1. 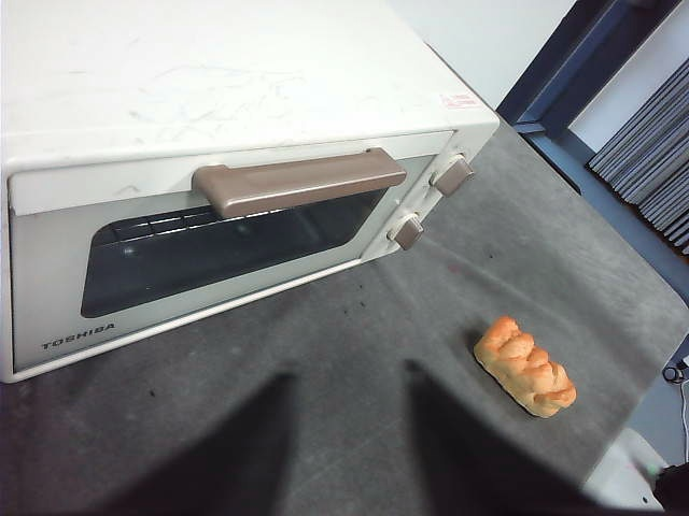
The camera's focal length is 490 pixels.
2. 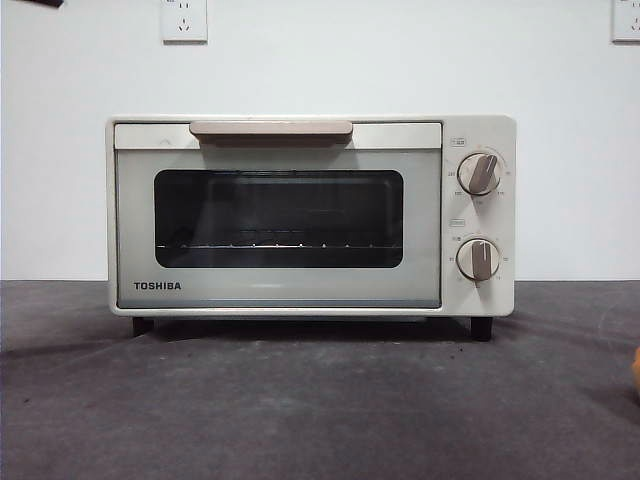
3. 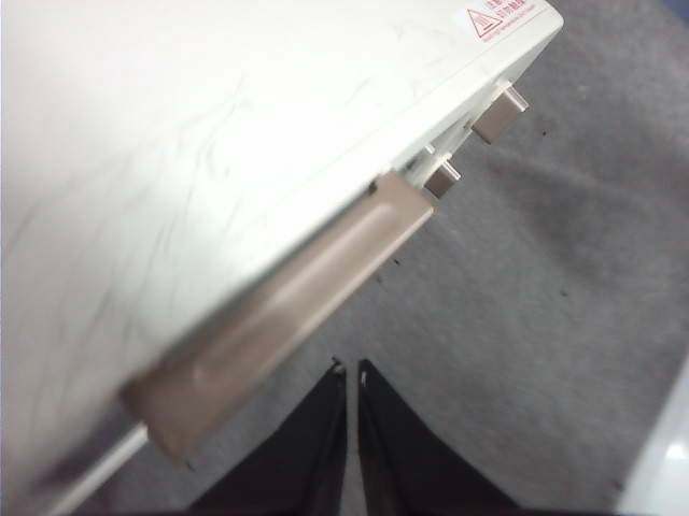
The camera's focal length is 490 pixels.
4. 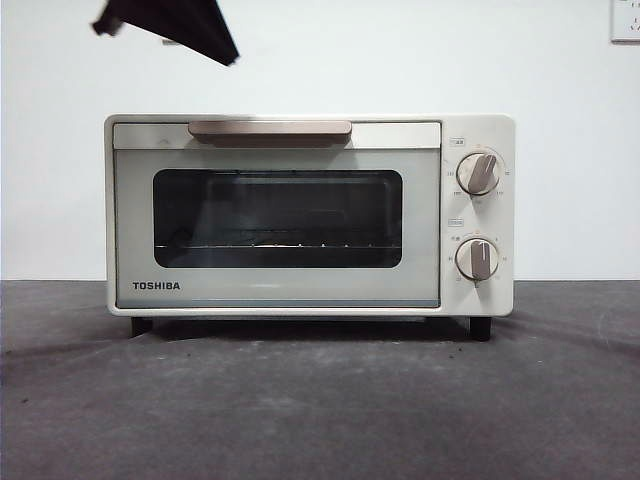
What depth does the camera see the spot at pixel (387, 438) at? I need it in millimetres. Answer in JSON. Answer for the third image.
{"estimate_mm": 83}
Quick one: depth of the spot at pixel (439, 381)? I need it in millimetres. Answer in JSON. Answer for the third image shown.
{"estimate_mm": 385}
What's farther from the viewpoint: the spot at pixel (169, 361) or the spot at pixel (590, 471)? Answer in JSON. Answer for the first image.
{"estimate": "spot at pixel (590, 471)"}
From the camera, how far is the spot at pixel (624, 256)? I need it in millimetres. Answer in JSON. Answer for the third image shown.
{"estimate_mm": 494}
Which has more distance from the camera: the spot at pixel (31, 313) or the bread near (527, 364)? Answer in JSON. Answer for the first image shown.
{"estimate": "bread near (527, 364)"}
